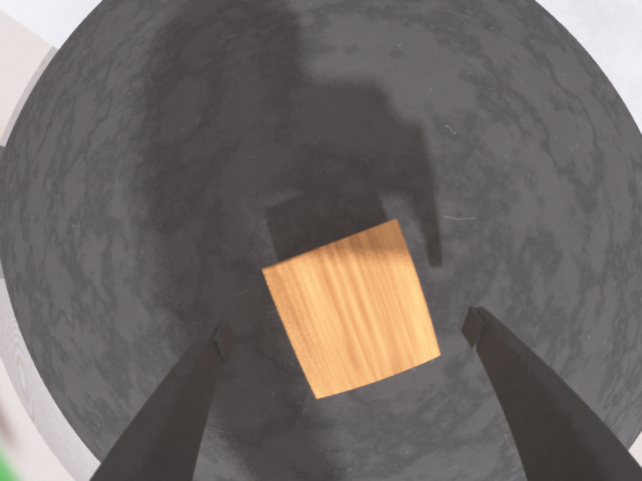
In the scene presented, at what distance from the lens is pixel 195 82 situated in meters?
0.150

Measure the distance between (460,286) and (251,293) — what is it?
12.5 cm

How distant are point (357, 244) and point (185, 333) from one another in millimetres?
129

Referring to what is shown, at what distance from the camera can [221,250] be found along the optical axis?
0.143 m

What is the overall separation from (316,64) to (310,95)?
0.093ft

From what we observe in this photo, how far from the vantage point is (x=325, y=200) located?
5.50 inches

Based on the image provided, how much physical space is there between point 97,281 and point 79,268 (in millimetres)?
34

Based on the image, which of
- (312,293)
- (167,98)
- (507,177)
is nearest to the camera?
(312,293)

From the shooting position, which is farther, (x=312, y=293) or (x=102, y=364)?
(x=102, y=364)

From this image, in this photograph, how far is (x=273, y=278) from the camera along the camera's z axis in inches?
4.19

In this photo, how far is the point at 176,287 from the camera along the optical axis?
0.145 m

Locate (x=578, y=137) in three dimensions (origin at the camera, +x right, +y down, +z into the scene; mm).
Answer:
(231, -92, 125)

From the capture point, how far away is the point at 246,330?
14.1 cm

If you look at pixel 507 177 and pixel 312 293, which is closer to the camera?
pixel 312 293

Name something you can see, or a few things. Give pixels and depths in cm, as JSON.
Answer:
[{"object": "block", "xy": [354, 310], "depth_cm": 10.4}]

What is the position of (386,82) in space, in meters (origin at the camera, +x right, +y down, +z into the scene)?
(0.043, -0.105, 0.139)

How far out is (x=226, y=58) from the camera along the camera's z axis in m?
0.149

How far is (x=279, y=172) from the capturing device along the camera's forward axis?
0.142m
